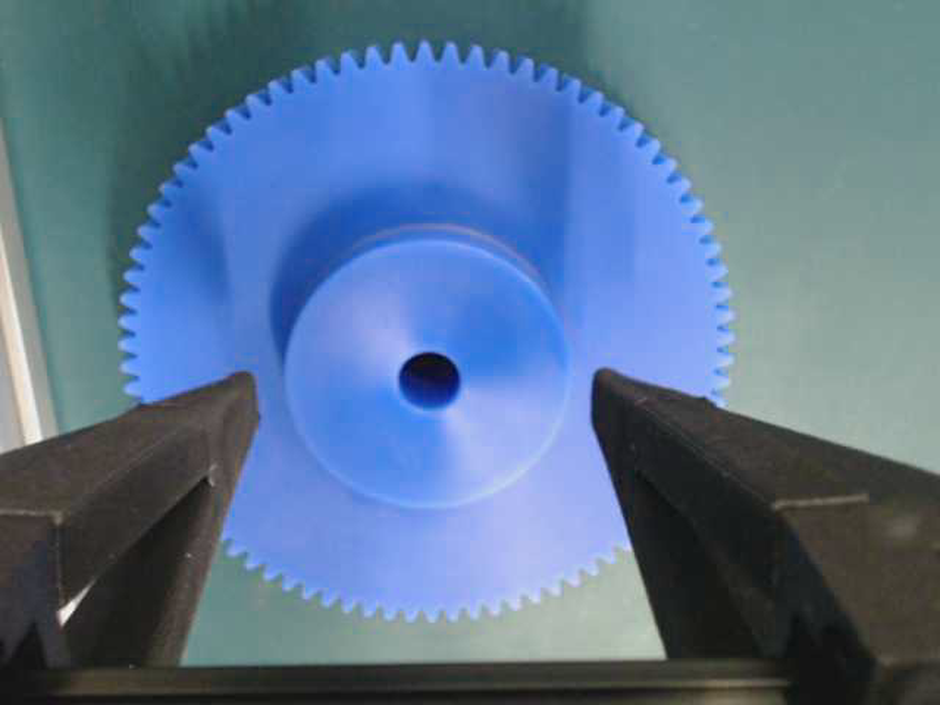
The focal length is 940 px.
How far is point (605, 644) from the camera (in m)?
0.24
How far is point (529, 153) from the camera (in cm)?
18.3
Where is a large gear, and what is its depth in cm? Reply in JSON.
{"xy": [426, 191], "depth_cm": 18.4}
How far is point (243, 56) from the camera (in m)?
0.19
